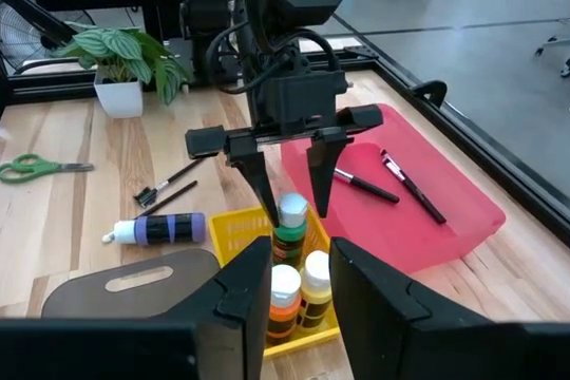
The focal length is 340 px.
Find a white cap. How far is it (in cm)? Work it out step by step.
Location: (286, 281)
Edge pixels: (286, 265), (286, 306)
Size in pixels = 306 − 265 = 41 px
Actual size ≈ 3.1 cm
Distance = focal length × actual size / size in pixels = 340 × 3.1 / 41 = 25.7 cm
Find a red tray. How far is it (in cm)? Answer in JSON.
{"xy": [394, 230], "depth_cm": 44.1}
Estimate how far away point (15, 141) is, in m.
0.53
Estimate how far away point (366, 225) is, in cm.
44.4
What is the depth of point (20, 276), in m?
0.37
